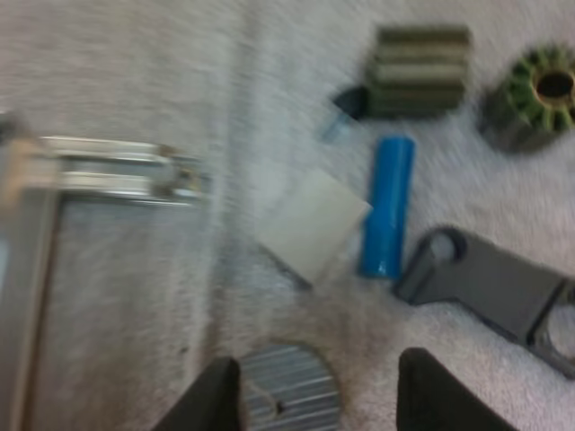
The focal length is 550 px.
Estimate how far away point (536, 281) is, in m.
0.235
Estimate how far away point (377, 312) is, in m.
0.248
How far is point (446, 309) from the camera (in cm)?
24.7
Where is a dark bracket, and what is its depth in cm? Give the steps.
Position in the image: (512, 294)
Edges: (488, 324), (519, 257)
Size in pixels = √((519 - 488)² + (324 - 257)²) = 74 px
Physical size ≈ 3.2 cm
Depth = focal length · physical size / size in pixels = 550 · 3.2 / 74 = 23.8 cm
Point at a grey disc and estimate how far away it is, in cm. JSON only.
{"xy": [290, 386], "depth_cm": 21.6}
